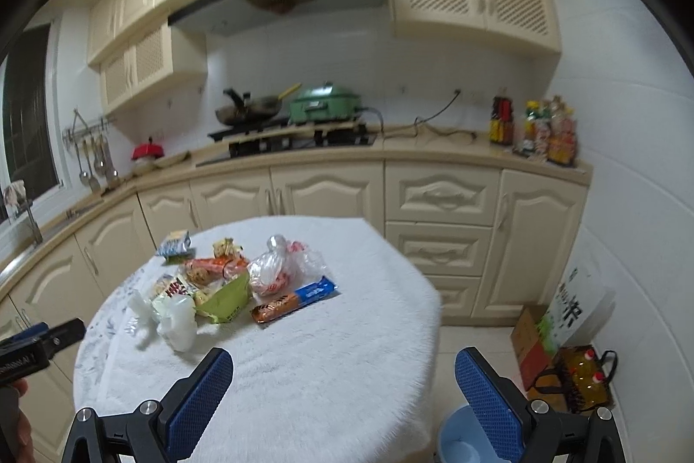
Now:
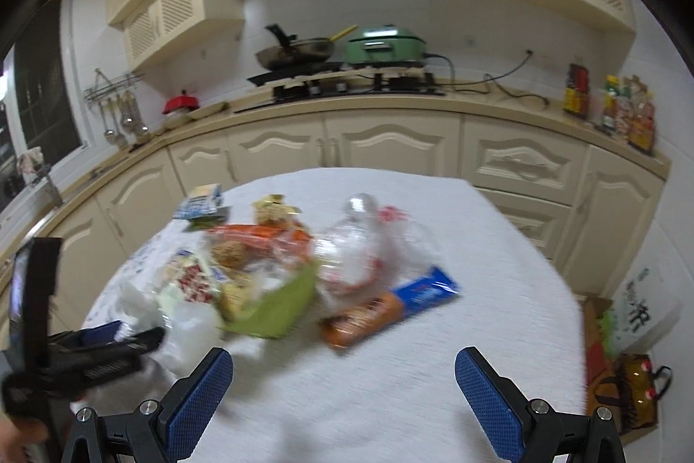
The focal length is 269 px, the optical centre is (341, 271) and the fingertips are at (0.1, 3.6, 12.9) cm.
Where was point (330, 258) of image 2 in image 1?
[256, 273]
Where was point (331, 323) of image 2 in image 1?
[257, 310]
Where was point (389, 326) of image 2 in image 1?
[292, 311]
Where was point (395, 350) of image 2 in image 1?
[295, 324]
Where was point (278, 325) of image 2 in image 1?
[226, 309]
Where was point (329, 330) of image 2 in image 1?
[256, 314]
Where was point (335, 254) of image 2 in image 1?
[259, 271]
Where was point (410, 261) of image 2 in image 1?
[307, 275]
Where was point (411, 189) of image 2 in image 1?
[325, 228]
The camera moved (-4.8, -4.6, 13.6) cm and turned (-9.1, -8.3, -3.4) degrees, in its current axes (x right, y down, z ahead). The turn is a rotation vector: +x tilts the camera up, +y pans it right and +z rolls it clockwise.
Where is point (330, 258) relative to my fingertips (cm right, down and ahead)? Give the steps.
Match in image 1: (256, 273)
Lens distortion: too large to triangulate
Estimated depth ≈ 19.3 cm
Right of the camera = (x - centre x) × depth / focal length = (330 - 341) × 19.3 / 269 = -0.8 cm
Down from the camera = (y - centre y) × depth / focal length = (258 - 271) × 19.3 / 269 = -0.9 cm
From the fingertips = (right, down, depth) - fingertips = (-0.8, -0.9, 19.3) - (0.1, 3.6, 12.9) = (-0.9, -4.5, 6.4) cm
If I closed now, would that point be between the fingertips? no
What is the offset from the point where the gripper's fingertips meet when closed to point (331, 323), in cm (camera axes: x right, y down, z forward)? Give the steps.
Match in image 1: (257, 310)
Lens distortion: small
Without the rotation = (257, 310) rotated by (9.1, 8.3, 3.4) degrees = (298, 263)
Parallax in y = 263 - 323 = -60 px
Pixels from centre = 263 - 271 = -8 px
Depth = (focal length × move down - pixels from centre × move ahead) / parallax = (269 × (-4.6) - (-8) × 13.6) / (-60) = (-1237.4 - (-108.8)) / (-60) = -1128.6 / (-60) = 18.8 cm
Right of the camera = (x - centre x) × depth / focal length = (331 - 341) × 18.8 / 269 = -0.7 cm
Down from the camera = (y - centre y) × depth / focal length = (323 - 271) × 18.8 / 269 = 3.6 cm
From the fingertips = (right, down, depth) - fingertips = (-0.7, 3.6, 18.8) - (0.1, 3.6, 12.9) = (-0.8, 0.0, 5.9) cm
If I closed now, would that point be between the fingertips? no
